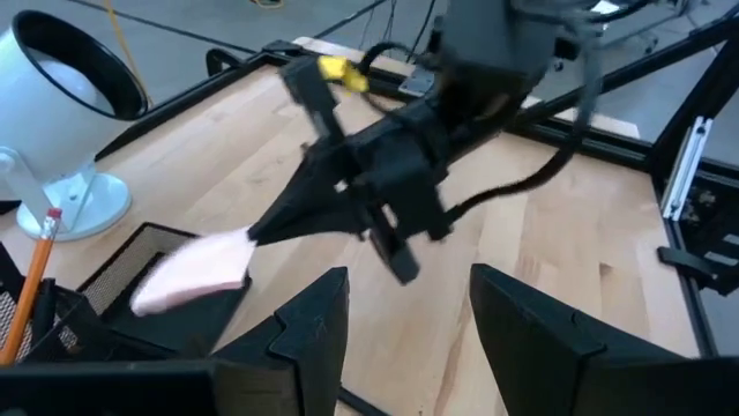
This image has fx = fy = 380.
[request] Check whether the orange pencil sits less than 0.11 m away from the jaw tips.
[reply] nope
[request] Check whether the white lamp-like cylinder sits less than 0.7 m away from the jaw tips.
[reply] yep
